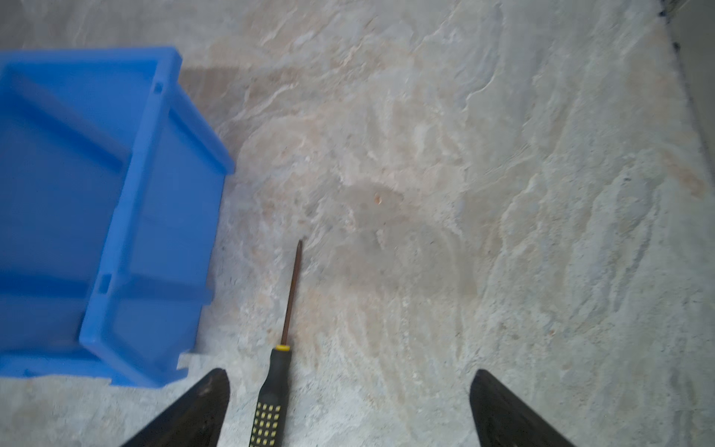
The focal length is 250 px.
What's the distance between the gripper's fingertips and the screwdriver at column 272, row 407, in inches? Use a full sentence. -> The separation between the fingertips and the screwdriver at column 272, row 407 measures 6.1 in.
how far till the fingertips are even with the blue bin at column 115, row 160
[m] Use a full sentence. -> The forward distance from the fingertips along the gripper's axis to the blue bin at column 115, row 160 is 0.222 m.
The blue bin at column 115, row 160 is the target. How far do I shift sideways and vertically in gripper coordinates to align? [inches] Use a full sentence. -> The alignment correction needed for the blue bin at column 115, row 160 in the gripper's own frame is 10.6 in left and 1.1 in up.
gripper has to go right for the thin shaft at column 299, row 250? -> No.
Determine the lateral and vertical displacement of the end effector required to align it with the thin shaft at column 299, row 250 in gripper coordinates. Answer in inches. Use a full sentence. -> The in-plane displacement from the gripper axis to the thin shaft at column 299, row 250 amounts to 2.1 in left and 1.8 in down.
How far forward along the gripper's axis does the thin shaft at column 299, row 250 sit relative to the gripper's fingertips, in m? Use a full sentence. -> The thin shaft at column 299, row 250 lies ahead of the gripper tips, along the gripper axis, by 0.159 m.
